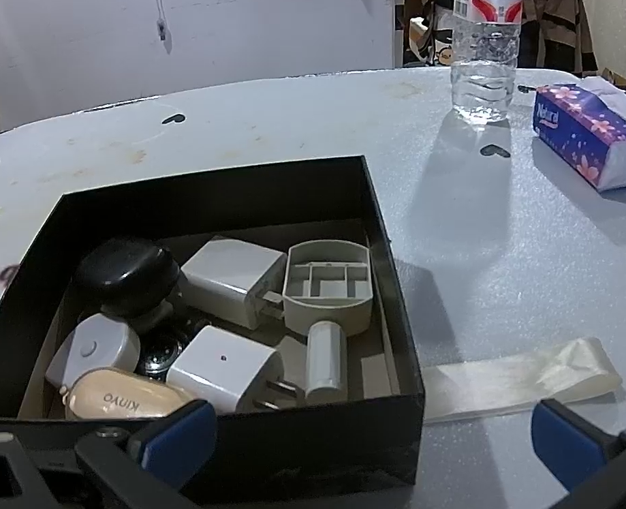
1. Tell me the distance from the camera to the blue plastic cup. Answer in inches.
blue plastic cup not found
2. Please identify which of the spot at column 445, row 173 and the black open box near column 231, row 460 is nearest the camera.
the black open box near column 231, row 460
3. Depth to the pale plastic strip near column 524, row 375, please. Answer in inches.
9.2 inches
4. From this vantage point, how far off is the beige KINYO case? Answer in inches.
7.9 inches
